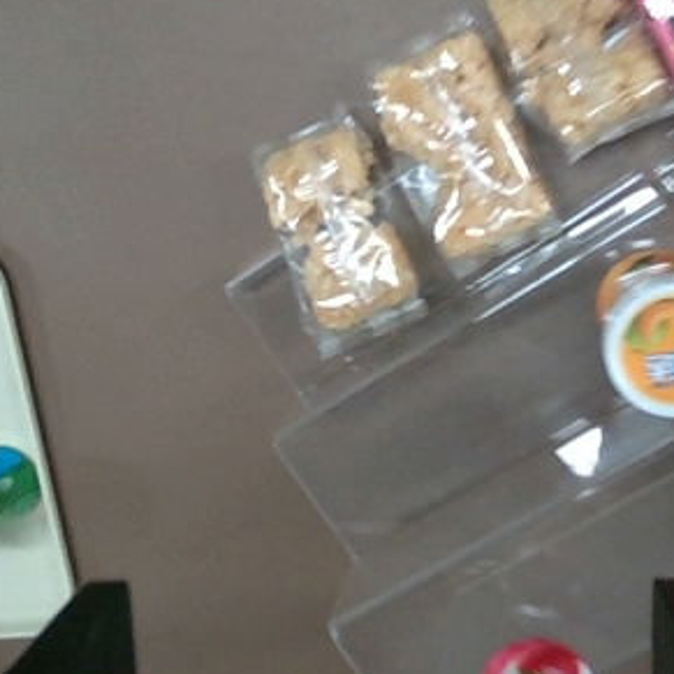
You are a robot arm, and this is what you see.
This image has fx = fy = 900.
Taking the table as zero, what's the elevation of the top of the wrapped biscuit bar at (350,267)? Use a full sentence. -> The top of the wrapped biscuit bar at (350,267) is 2 inches above the table.
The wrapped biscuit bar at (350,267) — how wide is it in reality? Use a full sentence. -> The physical width of the wrapped biscuit bar at (350,267) comes out to 2 inches.
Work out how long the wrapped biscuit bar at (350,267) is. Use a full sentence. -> The estimated length of the wrapped biscuit bar at (350,267) is 5 inches.
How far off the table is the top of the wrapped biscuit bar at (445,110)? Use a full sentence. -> Measured up from the table, the highest point of the wrapped biscuit bar at (445,110) is at 2 inches.
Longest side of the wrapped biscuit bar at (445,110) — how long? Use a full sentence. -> The span of the wrapped biscuit bar at (445,110) along its longest direction is 4 inches.
